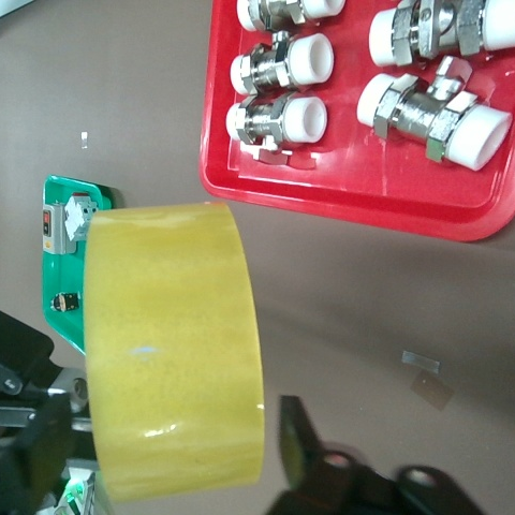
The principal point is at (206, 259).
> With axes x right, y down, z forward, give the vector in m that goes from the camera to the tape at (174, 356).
(-0.010, 0.029, 0.125)
